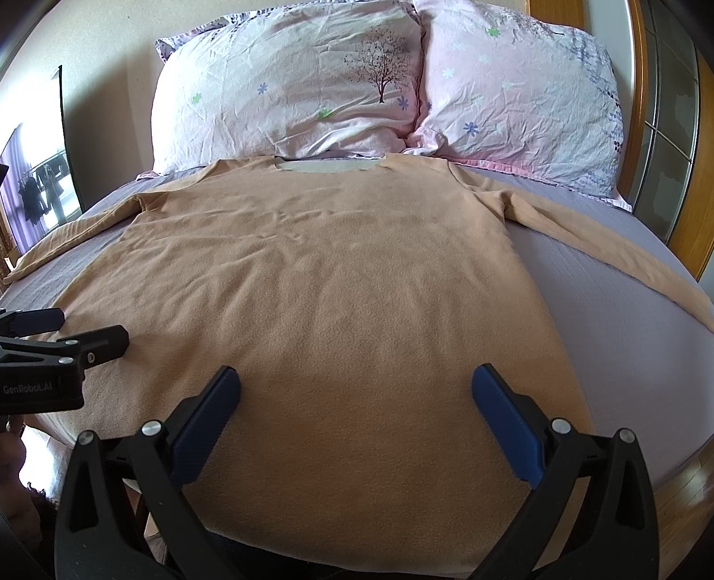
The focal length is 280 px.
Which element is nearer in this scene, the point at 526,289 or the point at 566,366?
the point at 566,366

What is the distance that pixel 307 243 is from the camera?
20.6 centimetres

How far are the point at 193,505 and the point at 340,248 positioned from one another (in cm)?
18.0

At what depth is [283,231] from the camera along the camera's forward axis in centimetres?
22.2

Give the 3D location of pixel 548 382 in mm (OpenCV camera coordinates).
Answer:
(95, 46, 110)

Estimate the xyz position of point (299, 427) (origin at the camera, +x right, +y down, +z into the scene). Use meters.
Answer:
(-0.023, 0.055, 0.101)

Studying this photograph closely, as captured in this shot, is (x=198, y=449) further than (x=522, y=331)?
No

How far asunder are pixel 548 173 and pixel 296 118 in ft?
1.487

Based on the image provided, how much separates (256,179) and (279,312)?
0.261 meters

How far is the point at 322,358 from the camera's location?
0.421ft

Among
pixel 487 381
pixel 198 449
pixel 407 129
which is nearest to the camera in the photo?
pixel 198 449

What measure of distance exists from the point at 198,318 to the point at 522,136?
0.508 metres

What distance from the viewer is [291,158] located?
430mm

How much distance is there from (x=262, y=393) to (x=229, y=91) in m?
0.475

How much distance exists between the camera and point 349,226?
0.225m

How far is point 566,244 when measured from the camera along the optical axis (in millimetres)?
226

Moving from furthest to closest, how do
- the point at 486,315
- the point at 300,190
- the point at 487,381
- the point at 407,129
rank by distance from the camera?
1. the point at 407,129
2. the point at 300,190
3. the point at 486,315
4. the point at 487,381

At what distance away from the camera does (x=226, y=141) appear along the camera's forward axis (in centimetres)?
39.1

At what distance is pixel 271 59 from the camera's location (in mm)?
321

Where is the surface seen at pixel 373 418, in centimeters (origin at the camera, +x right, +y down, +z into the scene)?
(0.7, 5.2, 10.5)

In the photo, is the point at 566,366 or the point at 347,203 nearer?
the point at 566,366

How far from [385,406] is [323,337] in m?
0.048

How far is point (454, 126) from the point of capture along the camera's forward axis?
0.383 m
